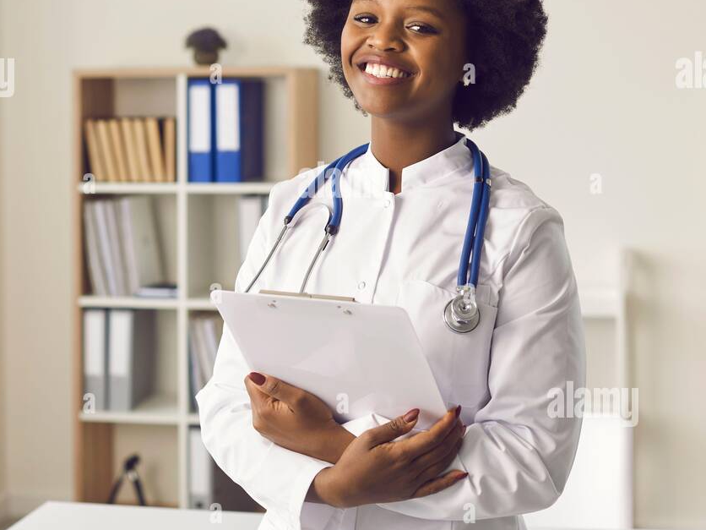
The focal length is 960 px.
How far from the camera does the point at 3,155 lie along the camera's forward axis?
3567mm

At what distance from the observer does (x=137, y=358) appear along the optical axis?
3334 mm

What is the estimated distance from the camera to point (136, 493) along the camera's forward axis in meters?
3.54

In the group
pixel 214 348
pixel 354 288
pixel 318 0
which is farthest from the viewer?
pixel 214 348

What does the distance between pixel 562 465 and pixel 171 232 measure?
103 inches

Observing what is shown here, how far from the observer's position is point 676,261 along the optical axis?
329cm

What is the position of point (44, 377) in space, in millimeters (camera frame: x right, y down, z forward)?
(-1157, 420, 3612)

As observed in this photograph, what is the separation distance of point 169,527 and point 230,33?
7.42 ft

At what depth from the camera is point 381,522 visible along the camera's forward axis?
1.08 m

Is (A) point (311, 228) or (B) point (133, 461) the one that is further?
(B) point (133, 461)

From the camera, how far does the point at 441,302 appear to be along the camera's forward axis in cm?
104

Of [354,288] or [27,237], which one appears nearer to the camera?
[354,288]

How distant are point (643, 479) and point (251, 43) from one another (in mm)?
2046

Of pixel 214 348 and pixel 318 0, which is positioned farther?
pixel 214 348

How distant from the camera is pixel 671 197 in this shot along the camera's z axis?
10.7 ft

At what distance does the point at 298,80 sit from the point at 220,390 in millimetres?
2155

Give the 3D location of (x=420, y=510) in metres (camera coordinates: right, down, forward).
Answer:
(0.07, 0.25, 1.01)

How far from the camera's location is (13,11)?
3.52 metres

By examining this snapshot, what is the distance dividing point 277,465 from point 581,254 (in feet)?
8.10

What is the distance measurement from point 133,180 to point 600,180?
1.59 meters

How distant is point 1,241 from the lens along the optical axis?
3594 mm

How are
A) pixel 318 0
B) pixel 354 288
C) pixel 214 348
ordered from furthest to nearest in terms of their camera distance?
pixel 214 348 > pixel 318 0 > pixel 354 288

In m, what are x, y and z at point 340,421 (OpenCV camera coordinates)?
(-0.01, 0.17, 1.03)
